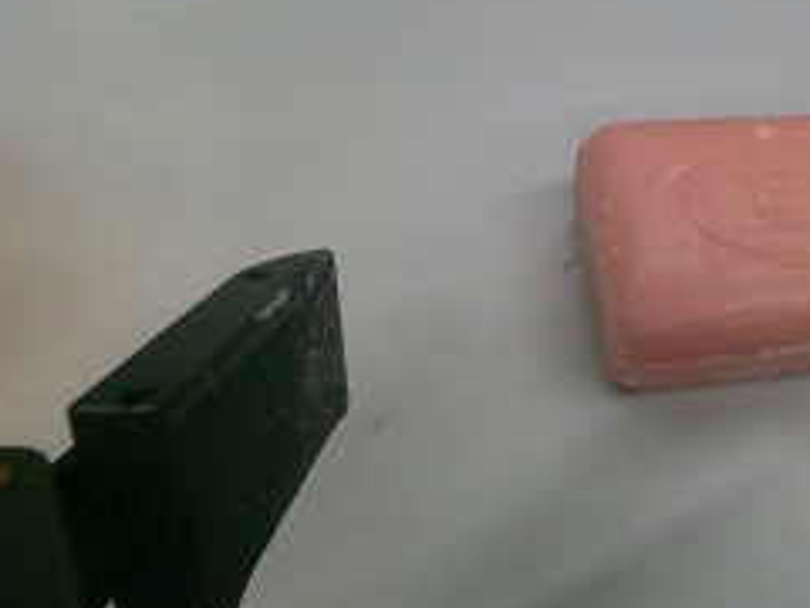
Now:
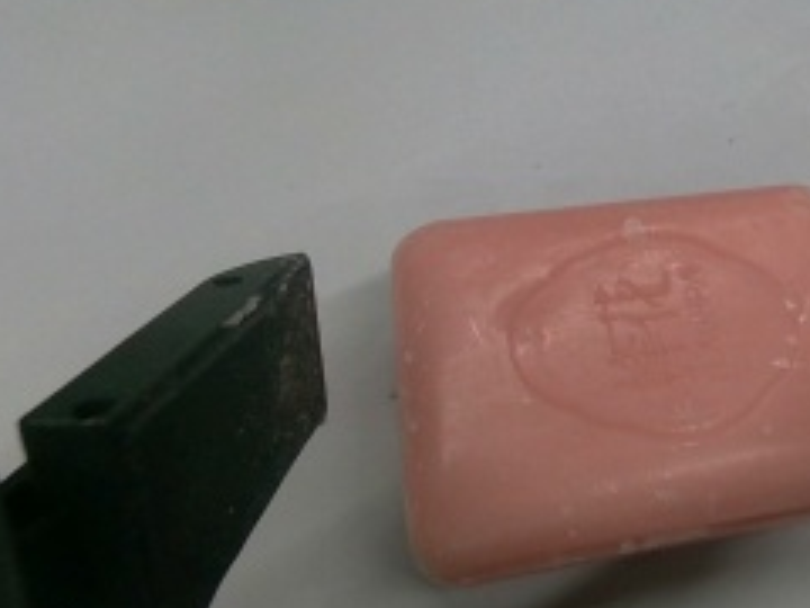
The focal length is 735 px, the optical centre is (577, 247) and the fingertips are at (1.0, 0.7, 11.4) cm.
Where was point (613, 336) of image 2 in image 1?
[756, 199]
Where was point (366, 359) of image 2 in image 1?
[546, 237]
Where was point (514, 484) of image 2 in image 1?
[692, 290]
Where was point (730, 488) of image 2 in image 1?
out of view
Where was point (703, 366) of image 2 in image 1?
out of view
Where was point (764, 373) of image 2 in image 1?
out of view
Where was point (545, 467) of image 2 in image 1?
[713, 280]
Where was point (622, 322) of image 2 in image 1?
[762, 191]
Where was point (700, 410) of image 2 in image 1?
out of view
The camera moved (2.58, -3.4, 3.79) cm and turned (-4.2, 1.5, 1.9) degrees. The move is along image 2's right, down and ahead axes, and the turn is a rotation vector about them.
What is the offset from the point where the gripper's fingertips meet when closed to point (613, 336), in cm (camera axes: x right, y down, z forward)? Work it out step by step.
In image 1: (756, 199)
Lens distortion: small
Corrected for the turn = (756, 199) rotated by (4.2, -1.5, -1.9) degrees = (734, 139)
Shift in y = 139 - 336 = -197 px
Pixels from centre = 139 - 247 = -108 px
Depth = (focal length × move down - pixels from centre × move ahead) / shift = (735 × (-3.4) - (-108) × 3.79) / (-197) = (-2499 - (-409.32)) / (-197) = -2089.68 / (-197) = 10.6 cm
Right of the camera = (x - centre x) × depth / focal length = (613 - 577) × 10.6 / 735 = 0.5 cm
Down from the camera = (y - centre y) × depth / focal length = (336 - 247) × 10.6 / 735 = 1.3 cm
Offset = (right, down, depth) - fingertips = (0.5, 1.3, 10.6) - (1.0, 0.7, 11.4) = (-0.5, 0.6, -0.8) cm
Would closing now pinch that exact spot? yes
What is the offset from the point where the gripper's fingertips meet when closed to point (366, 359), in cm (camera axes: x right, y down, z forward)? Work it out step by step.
In image 1: (546, 237)
Lens distortion: small
Corrected for the turn = (546, 237) rotated by (4.2, -1.5, -1.9) degrees = (525, 184)
Shift in y = 184 - 359 = -175 px
Pixels from centre = 184 - 247 = -63 px
Depth = (focal length × move down - pixels from centre × move ahead) / shift = (735 × (-3.4) - (-63) × 3.79) / (-175) = (-2499 - (-238.77)) / (-175) = -2260.23 / (-175) = 12.9 cm
Right of the camera = (x - centre x) × depth / focal length = (366 - 577) × 12.9 / 735 = -3.7 cm
Down from the camera = (y - centre y) × depth / focal length = (359 - 247) × 12.9 / 735 = 2.0 cm
Offset = (right, down, depth) - fingertips = (-3.7, 2.0, 12.9) - (1.0, 0.7, 11.4) = (-4.7, 1.3, 1.5) cm
Would closing now pinch that exact spot? maybe
